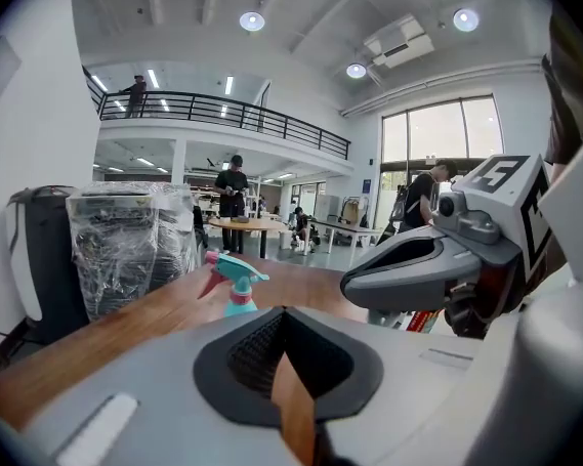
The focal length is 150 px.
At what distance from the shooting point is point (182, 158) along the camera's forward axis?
2.714 m

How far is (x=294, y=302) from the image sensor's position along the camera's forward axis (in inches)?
16.64

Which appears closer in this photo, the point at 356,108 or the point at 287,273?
the point at 287,273

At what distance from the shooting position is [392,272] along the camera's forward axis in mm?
101

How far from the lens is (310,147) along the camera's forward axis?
3.859m

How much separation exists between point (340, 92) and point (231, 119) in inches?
146.98

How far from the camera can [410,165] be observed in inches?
133.56

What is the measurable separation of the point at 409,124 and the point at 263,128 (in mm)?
3949

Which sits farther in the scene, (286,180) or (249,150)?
(286,180)

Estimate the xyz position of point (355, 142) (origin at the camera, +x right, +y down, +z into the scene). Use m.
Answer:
(2.091, -2.929, 4.455)

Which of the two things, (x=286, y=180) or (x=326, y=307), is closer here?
(x=326, y=307)

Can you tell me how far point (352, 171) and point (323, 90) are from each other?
2.748 m

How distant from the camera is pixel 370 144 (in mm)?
4040

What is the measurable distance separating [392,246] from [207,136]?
391.8cm

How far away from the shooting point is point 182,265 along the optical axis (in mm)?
584

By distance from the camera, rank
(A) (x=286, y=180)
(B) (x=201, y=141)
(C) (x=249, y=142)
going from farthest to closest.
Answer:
1. (A) (x=286, y=180)
2. (C) (x=249, y=142)
3. (B) (x=201, y=141)

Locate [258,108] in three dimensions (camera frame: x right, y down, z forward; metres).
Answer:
(-0.786, -3.118, 3.175)

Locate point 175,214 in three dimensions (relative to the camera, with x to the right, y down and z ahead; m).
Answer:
(-0.463, -0.074, 0.528)

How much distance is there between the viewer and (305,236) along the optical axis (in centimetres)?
307.6

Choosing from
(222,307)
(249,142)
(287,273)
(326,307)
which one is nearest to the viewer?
(222,307)

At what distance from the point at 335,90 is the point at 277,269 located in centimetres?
594.1

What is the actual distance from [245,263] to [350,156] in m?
5.500

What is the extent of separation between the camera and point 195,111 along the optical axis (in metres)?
2.612
